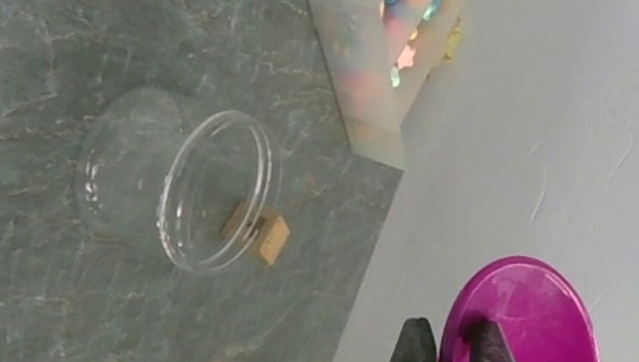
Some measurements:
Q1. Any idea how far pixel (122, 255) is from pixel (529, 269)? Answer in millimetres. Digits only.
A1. 306

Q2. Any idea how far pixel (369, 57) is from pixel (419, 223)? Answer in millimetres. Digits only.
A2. 384

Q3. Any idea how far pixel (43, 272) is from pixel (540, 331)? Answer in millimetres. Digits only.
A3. 273

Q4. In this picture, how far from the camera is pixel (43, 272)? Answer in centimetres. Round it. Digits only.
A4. 35

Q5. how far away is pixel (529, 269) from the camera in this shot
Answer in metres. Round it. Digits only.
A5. 0.14

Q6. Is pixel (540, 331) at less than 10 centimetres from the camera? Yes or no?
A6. No

